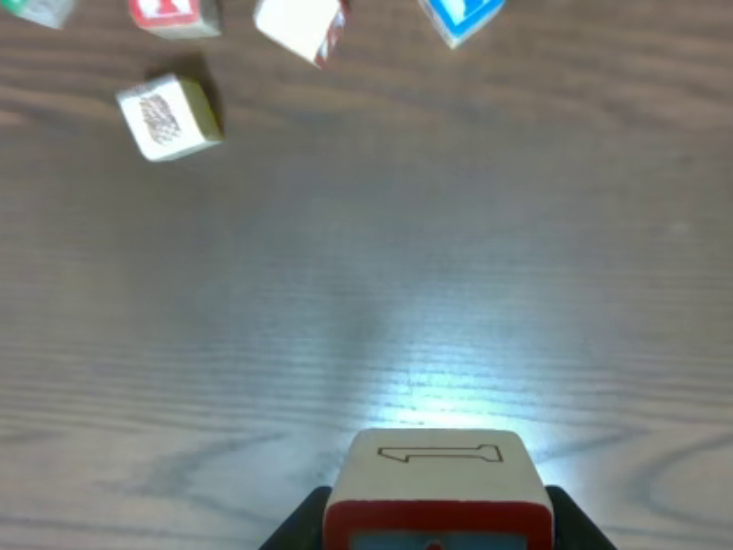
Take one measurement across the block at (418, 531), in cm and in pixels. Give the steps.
Physical size ≈ 2.9 cm
Edges: (323, 531), (552, 531)
Size in pixels = 552 - 323 = 229 px
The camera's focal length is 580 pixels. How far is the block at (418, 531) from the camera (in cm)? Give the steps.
Distance = focal length · physical size / size in pixels = 580 · 2.9 / 229 = 7.3 cm
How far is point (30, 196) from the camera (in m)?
0.309
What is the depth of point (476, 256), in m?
0.323
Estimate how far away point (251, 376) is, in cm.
34.1
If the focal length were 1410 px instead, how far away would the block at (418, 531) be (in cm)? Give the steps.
Distance = focal length · physical size / size in pixels = 1410 · 2.9 / 229 = 17.9 cm
